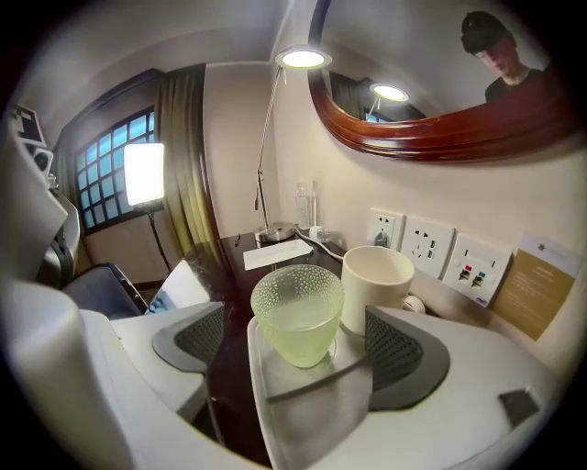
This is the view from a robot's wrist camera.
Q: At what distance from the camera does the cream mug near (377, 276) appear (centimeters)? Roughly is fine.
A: 17
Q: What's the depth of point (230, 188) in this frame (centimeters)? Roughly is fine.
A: 105
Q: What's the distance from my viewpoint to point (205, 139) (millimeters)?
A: 864
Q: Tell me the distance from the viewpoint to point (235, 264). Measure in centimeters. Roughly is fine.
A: 38
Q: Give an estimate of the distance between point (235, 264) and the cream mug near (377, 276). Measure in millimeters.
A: 362
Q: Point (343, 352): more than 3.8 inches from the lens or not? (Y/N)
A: Y
